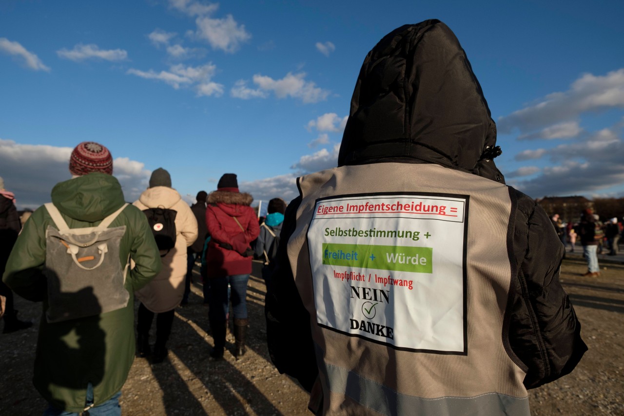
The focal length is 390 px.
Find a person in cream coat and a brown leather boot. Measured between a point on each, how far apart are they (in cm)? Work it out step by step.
Person in cream coat: at (170, 270), depth ≈ 322.3 cm
Brown leather boot: at (240, 336), depth ≈ 348.1 cm
Gap across the image ≈ 82.1 cm
Depth gap = 348.1 - 322.3 = 25.8 cm
Distance = √(gap across the image² + depth gap²) = √(82.1² + 25.8²) = 86.1 cm
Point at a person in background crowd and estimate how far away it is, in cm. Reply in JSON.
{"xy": [94, 338], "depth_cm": 195.1}
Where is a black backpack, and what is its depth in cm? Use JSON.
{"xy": [162, 227], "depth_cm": 320.5}
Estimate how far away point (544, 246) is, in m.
1.166
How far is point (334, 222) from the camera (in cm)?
132.5
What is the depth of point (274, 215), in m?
4.435
